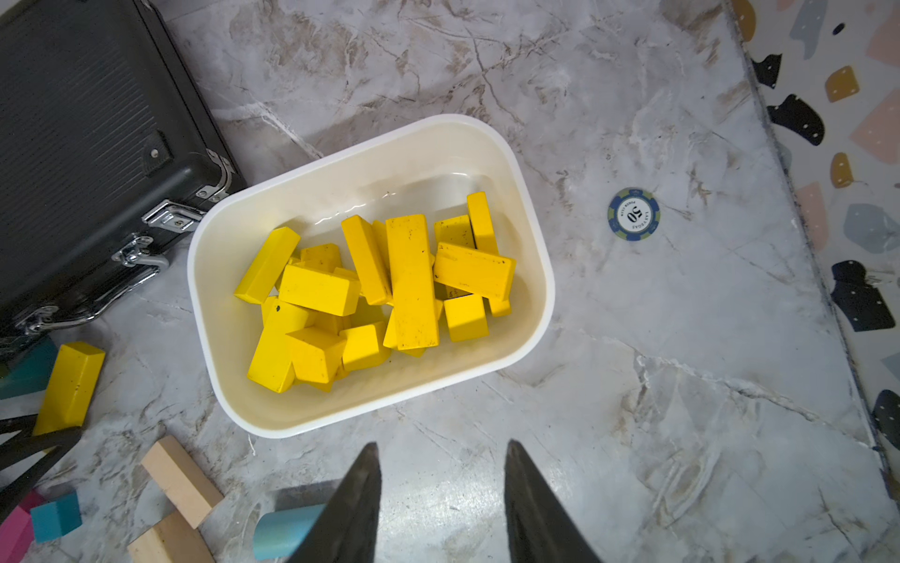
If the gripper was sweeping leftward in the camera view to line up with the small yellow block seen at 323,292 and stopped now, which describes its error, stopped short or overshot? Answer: stopped short
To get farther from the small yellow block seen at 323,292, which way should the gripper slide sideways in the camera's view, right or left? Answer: right
